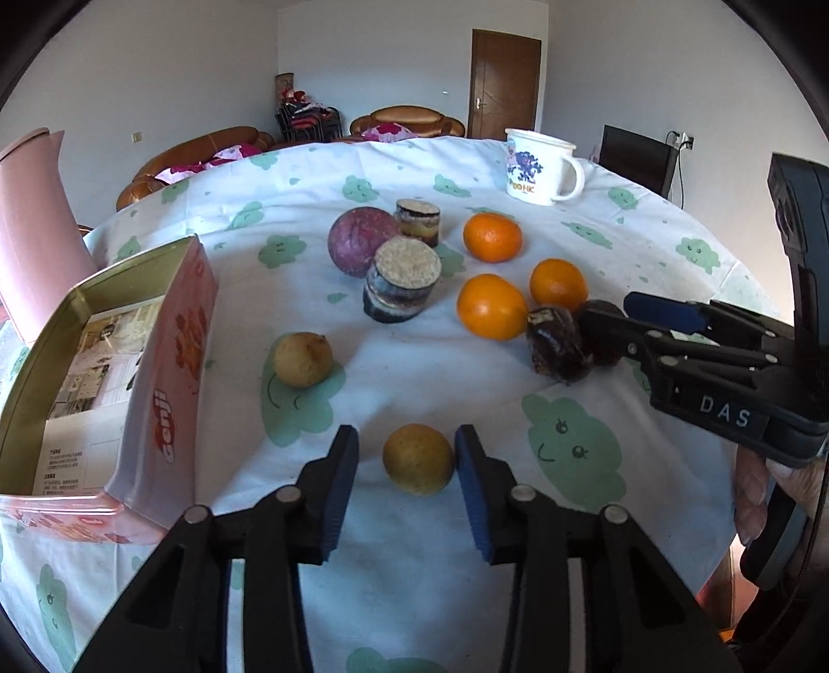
- the white mug camera depth (metres): 0.32
- Distance (the yellow-brown round fruit seen at (418, 458), the white mug seen at (537, 160)) (metres): 0.39
- the pink tin box distance to camera (metres): 0.08
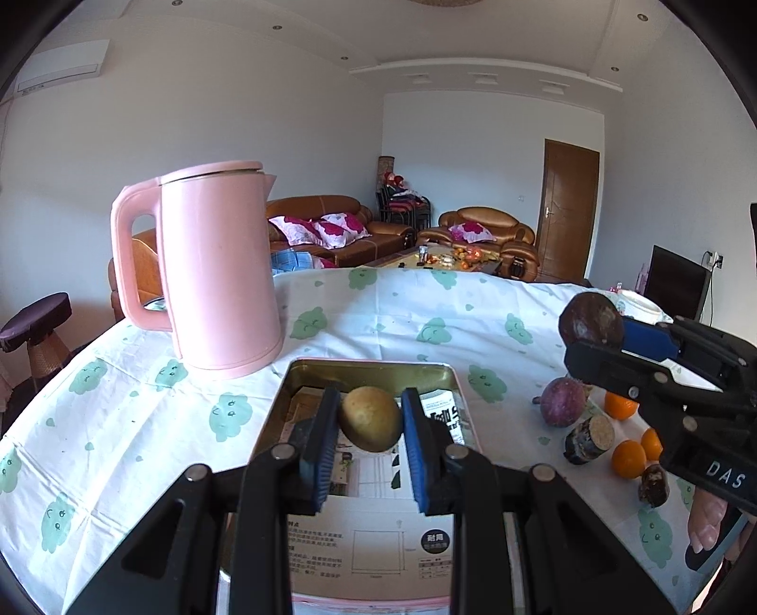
- the tall pink kettle camera depth (metres): 0.23
- Distance (the yellow-brown round fruit seen at (369, 413), the tall pink kettle seen at (208, 210)) (metres): 0.24
- the yellow-brown round fruit seen at (369, 413) distance to camera (metres): 0.10
